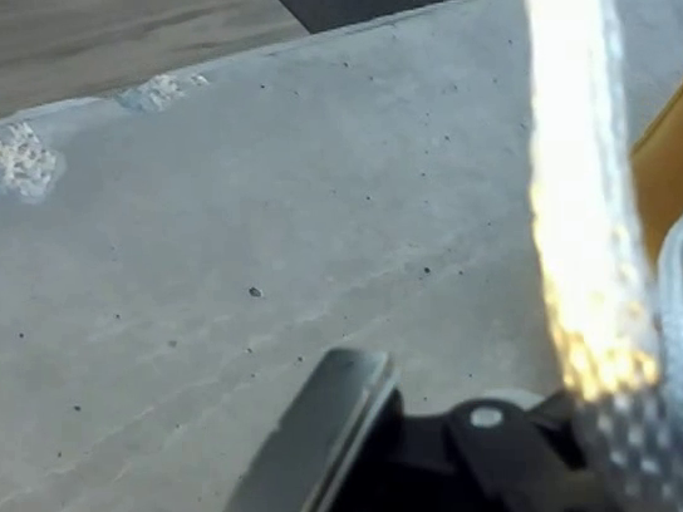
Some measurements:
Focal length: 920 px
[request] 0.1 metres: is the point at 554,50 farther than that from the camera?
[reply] yes
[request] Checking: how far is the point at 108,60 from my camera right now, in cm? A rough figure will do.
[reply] Close to 178 centimetres.
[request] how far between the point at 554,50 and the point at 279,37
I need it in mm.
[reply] It comes to 1990 millimetres.
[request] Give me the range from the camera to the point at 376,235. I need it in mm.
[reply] 736 millimetres from the camera.
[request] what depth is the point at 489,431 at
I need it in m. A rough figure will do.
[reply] Roughly 0.12 metres from the viewpoint.
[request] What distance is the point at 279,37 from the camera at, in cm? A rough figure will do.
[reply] 206 centimetres from the camera.
